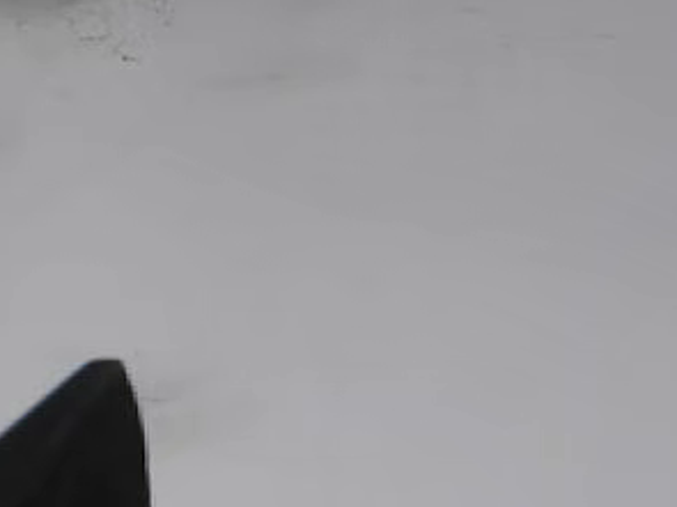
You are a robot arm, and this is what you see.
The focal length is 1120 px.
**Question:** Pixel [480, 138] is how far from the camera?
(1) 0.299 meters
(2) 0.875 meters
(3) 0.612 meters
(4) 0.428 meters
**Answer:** 4

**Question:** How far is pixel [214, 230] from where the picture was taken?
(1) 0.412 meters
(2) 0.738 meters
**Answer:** 1

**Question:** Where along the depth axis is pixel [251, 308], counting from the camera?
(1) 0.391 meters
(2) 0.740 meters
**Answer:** 1

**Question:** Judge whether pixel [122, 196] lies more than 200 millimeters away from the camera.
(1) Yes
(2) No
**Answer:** 1

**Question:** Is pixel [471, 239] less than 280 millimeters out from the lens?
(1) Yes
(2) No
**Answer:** 2

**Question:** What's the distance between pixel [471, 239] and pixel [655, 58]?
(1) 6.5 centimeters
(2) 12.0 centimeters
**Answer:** 2

